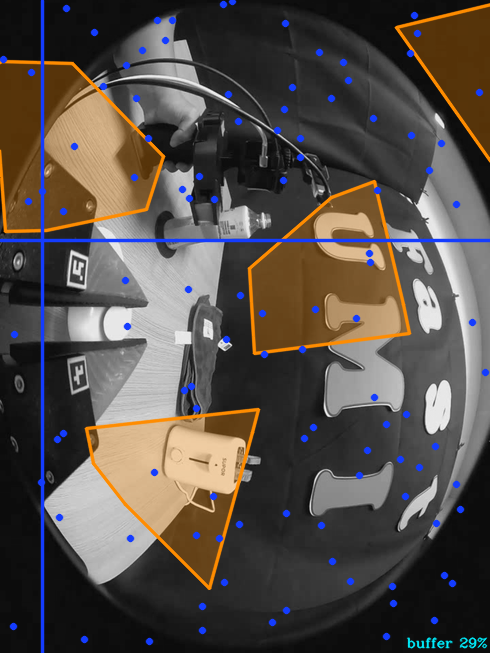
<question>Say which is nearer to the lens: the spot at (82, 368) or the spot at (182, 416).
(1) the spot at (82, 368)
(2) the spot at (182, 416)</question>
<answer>(1) the spot at (82, 368)</answer>
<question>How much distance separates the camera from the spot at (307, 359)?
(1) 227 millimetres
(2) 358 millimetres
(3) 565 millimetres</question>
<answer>(3) 565 millimetres</answer>
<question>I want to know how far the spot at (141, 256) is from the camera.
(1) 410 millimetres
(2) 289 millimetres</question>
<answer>(2) 289 millimetres</answer>
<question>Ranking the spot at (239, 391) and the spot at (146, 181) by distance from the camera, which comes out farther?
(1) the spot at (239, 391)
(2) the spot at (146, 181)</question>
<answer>(1) the spot at (239, 391)</answer>
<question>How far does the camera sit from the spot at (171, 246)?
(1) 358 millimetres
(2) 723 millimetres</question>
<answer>(1) 358 millimetres</answer>
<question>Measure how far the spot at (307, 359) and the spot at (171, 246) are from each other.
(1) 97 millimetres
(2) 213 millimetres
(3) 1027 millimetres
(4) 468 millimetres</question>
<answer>(4) 468 millimetres</answer>
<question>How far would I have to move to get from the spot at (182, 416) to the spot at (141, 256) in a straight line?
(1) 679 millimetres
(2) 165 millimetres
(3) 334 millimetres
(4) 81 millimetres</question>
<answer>(3) 334 millimetres</answer>
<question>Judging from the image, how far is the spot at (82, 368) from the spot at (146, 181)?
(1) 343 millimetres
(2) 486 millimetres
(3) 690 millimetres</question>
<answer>(1) 343 millimetres</answer>
